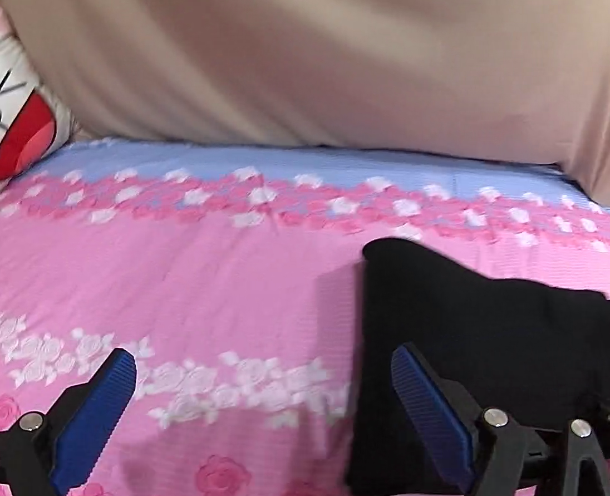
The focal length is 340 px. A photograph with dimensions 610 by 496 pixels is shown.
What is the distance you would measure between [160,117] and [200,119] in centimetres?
7.3

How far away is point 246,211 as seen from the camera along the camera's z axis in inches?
15.99

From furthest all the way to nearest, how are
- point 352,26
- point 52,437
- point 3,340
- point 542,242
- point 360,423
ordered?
point 542,242
point 352,26
point 3,340
point 360,423
point 52,437

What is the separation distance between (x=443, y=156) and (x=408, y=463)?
1.624 feet

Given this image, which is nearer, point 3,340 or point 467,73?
point 3,340

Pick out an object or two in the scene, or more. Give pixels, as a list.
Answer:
- pants [486,340]

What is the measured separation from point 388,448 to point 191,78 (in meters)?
0.492

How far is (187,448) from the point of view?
0.191 metres

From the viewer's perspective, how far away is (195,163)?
1.619 ft

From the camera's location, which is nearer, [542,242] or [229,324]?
[229,324]

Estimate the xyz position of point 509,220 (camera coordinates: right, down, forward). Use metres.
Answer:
(0.301, -0.040, 0.435)

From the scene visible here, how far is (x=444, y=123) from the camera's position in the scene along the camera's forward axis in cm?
43.8

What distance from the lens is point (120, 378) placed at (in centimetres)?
9.4

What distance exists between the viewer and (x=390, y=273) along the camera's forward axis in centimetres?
28.2

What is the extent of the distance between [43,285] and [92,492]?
229 millimetres

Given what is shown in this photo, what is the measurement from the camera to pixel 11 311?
24.8 centimetres

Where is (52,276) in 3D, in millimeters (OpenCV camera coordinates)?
(-268, 31, 293)

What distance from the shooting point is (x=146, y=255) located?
333 mm
